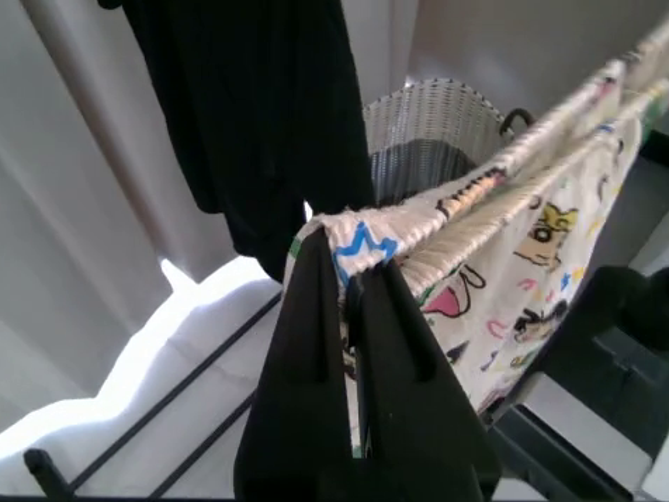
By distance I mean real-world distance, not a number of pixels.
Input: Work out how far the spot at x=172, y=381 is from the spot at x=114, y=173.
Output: 0.496 metres
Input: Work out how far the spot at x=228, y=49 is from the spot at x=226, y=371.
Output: 0.785 metres
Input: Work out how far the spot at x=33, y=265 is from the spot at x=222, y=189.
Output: 0.424 metres
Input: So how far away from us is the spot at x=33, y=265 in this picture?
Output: 0.780 metres
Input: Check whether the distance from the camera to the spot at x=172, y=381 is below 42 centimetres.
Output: No
